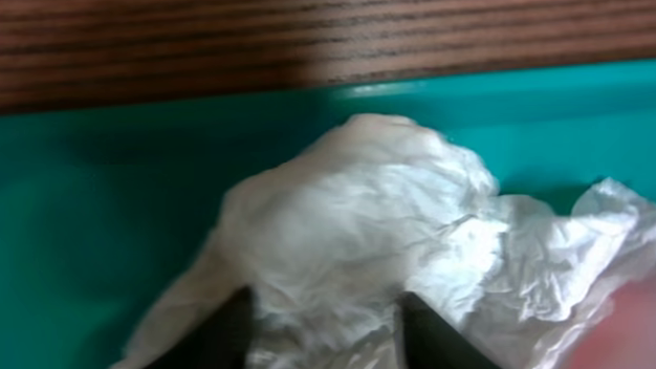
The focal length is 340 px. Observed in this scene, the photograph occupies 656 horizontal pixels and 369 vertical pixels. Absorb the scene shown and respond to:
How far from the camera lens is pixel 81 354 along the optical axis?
0.10 metres

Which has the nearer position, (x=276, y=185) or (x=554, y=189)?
(x=276, y=185)

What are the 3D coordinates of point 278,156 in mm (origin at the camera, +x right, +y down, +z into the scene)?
(-13, -7, 87)

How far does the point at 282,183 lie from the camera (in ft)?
0.27

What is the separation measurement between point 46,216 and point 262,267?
57 mm

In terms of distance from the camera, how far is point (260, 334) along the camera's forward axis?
8.4 cm

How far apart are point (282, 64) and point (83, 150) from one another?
0.163ft

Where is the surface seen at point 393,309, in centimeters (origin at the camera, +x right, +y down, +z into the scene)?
(1.6, 3.1, 8.5)

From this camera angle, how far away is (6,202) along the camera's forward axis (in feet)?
0.27

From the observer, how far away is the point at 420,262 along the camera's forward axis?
0.276 feet

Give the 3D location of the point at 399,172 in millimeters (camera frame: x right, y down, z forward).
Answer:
(17, -3, 83)

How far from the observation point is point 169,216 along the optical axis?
3.51 inches

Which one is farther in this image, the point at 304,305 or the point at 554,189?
the point at 554,189

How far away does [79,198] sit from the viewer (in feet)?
0.28

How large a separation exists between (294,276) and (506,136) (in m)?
0.07

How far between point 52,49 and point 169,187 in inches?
1.57

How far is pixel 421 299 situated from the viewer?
0.09 metres

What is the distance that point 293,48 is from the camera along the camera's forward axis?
8.5cm

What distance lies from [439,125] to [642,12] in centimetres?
6.7

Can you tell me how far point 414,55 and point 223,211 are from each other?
6.3 centimetres
